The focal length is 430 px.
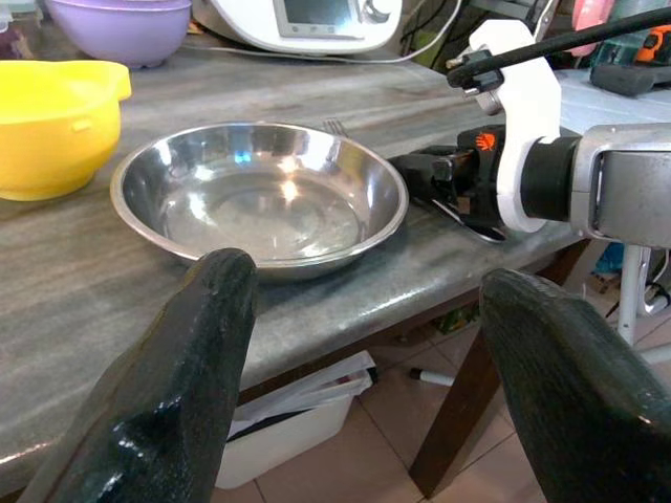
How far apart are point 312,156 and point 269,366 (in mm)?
158

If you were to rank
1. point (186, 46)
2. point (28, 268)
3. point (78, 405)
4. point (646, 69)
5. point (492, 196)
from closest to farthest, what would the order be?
point (78, 405), point (28, 268), point (492, 196), point (186, 46), point (646, 69)

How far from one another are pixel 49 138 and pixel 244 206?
4.26 inches

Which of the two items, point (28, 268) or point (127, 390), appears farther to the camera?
point (28, 268)

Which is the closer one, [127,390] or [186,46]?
[127,390]

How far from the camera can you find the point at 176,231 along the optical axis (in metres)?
0.237

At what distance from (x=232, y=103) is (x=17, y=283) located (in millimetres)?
273

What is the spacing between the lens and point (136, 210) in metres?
0.223

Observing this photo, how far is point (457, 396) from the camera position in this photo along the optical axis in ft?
2.170

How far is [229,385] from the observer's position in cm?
7.9

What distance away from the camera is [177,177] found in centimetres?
26.1

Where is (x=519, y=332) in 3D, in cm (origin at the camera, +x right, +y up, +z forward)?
(3.5, -1.6, 8.2)

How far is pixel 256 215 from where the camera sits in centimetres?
26.7

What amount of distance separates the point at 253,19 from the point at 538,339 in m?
0.545

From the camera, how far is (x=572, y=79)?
69.2cm

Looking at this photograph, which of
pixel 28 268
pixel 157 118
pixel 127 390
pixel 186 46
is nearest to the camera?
pixel 127 390

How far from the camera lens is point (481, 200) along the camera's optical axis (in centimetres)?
25.4

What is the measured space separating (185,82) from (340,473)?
30.54 inches

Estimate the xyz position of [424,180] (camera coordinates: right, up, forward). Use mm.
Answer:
(56, 45, 274)

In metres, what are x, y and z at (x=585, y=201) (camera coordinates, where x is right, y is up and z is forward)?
(0.121, 0.023, 0.205)

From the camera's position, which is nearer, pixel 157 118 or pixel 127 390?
pixel 127 390

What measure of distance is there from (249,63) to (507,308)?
0.526m

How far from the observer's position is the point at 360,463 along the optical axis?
0.884 meters
